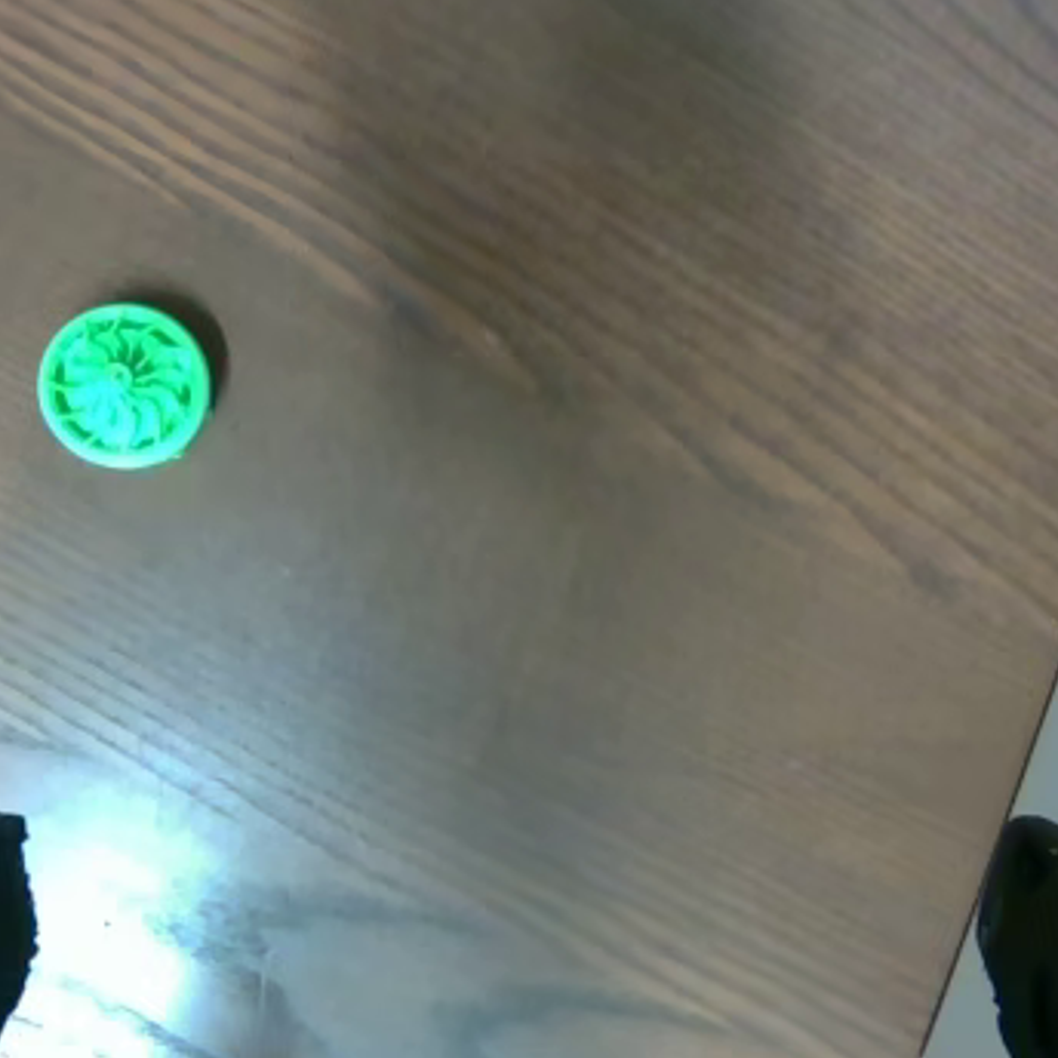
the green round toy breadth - 5.2 cm.
